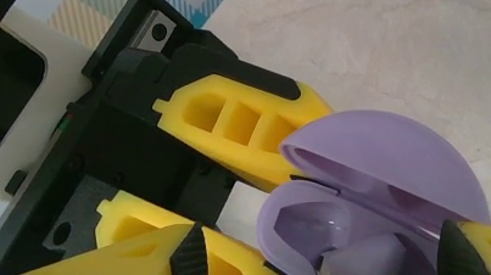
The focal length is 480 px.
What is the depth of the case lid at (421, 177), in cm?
9.4
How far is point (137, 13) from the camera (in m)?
0.157
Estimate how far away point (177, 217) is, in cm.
11.5
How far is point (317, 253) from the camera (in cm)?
10.3
